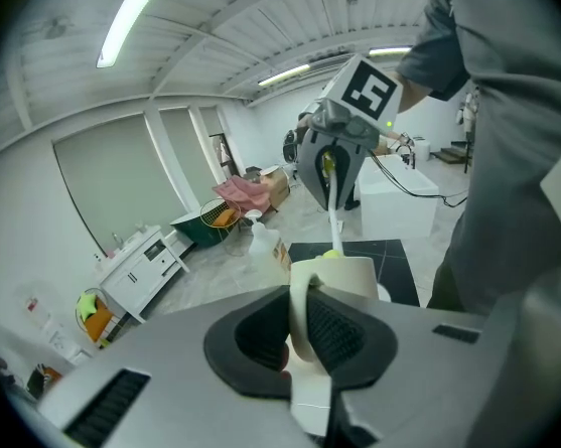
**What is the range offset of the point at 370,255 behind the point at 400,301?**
0.17 m

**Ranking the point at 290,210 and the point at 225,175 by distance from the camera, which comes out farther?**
the point at 225,175

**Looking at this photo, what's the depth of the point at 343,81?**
0.11 m

